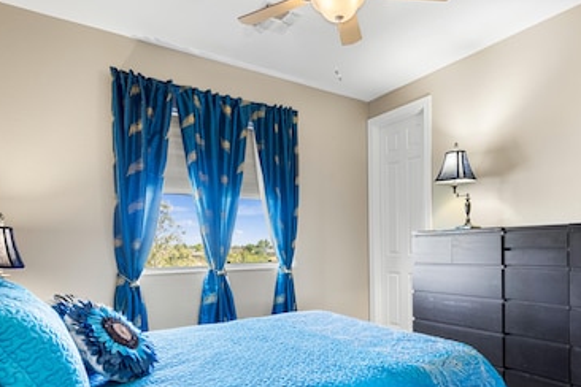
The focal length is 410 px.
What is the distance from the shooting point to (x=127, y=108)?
344 centimetres

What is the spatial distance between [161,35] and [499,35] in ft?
8.72

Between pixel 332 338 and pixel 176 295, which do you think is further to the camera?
pixel 176 295

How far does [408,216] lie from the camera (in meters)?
4.17

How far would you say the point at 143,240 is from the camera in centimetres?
335

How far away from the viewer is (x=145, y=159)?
11.3ft

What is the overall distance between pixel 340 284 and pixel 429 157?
1588 mm

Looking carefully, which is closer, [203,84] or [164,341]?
[164,341]

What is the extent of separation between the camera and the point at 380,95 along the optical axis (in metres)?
4.64

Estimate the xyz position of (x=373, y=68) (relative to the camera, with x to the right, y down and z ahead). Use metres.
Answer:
(0.80, -1.13, 3.97)

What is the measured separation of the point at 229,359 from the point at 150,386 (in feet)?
1.15

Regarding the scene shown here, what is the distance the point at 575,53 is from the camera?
2865 millimetres

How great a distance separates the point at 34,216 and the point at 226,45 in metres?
1.94

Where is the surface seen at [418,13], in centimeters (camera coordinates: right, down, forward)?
(93, -126, 305)

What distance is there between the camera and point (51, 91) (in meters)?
3.26

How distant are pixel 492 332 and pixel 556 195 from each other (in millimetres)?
1105

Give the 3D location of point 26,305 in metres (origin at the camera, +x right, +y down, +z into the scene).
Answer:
(-0.70, 0.31, 1.16)

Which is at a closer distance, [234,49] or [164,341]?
[164,341]

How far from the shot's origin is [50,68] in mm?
3278

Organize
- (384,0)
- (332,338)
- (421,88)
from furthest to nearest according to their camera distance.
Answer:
(421,88), (384,0), (332,338)

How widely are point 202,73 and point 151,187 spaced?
1113mm

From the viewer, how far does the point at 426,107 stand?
13.2 ft

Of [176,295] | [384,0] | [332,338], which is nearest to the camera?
[332,338]
